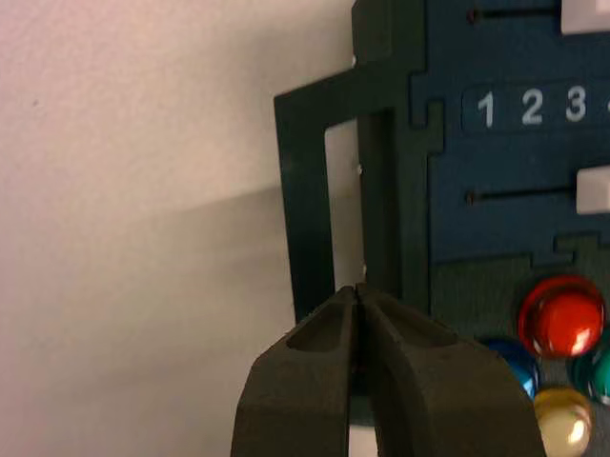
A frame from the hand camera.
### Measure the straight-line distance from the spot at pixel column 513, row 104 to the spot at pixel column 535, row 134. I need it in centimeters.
Approximately 1.3 centimeters.

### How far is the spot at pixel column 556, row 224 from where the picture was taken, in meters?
Approximately 0.140 meters.

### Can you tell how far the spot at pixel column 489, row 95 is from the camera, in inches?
Approximately 5.1 inches.

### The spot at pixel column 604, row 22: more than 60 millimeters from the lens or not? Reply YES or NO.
YES.

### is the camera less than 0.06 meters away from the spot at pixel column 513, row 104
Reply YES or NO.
NO.

